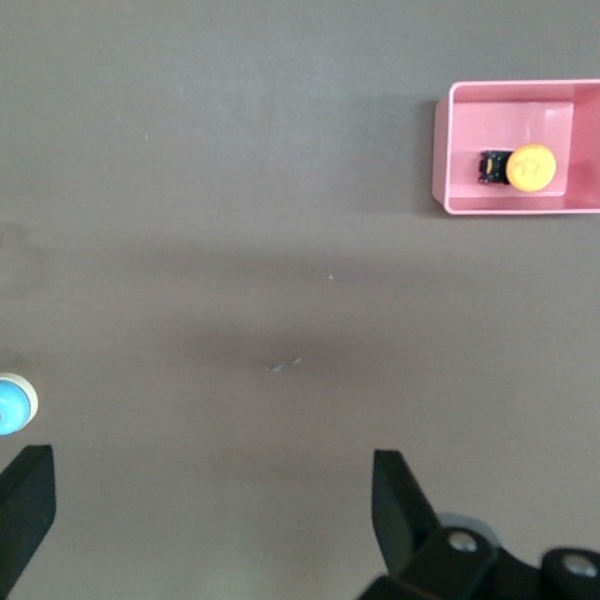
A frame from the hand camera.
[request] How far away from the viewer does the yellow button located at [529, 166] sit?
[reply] The range from the camera to the yellow button located at [529, 166] is 0.441 m.
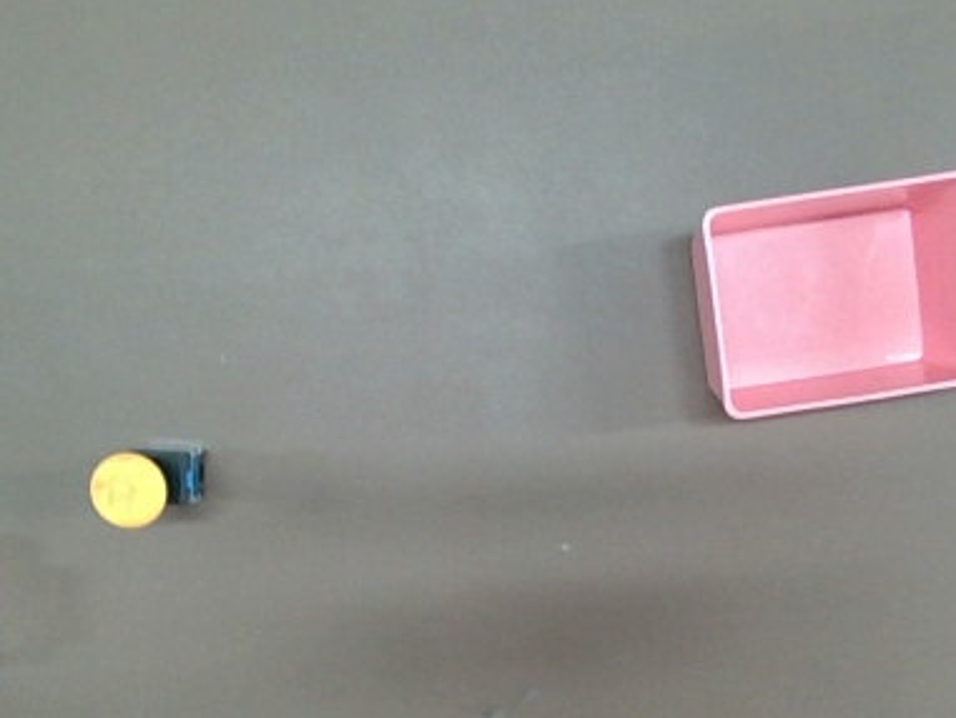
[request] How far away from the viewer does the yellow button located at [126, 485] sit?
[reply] The range from the camera to the yellow button located at [126, 485] is 0.495 m.
